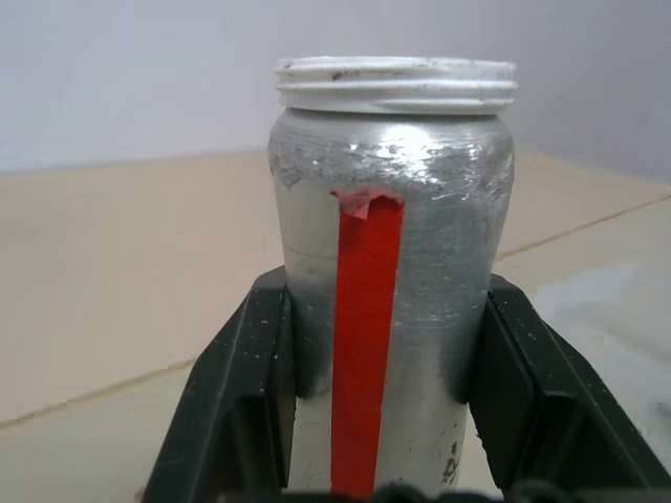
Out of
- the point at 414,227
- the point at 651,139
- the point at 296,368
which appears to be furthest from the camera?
the point at 651,139

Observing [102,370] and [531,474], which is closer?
[531,474]

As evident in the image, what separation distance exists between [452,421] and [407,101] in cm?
6.1

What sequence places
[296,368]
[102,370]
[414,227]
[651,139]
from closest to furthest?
[414,227] → [296,368] → [102,370] → [651,139]

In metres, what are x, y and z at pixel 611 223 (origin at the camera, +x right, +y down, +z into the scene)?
(0.271, -0.029, 0.402)

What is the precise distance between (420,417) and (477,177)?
0.147 ft

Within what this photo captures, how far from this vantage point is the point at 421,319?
6.6 centimetres

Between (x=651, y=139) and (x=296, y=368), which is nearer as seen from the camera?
(x=296, y=368)

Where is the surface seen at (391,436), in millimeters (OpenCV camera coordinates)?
(11, 35, 78)

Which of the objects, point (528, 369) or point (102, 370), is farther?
point (102, 370)

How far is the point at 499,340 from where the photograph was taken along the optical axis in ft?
0.227

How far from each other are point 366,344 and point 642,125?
1.015 meters

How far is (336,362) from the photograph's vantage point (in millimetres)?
67

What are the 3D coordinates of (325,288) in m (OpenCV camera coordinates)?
(-0.002, 0.006, 0.070)

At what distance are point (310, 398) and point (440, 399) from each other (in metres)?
0.025

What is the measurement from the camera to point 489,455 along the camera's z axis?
7.3cm

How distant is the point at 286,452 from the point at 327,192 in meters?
0.043

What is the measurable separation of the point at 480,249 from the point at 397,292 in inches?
0.61

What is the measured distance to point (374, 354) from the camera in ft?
0.217

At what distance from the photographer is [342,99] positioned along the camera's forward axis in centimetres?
6.2

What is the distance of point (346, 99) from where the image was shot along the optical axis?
0.201ft

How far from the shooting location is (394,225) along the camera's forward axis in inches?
2.39

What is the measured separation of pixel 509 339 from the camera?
6.8cm
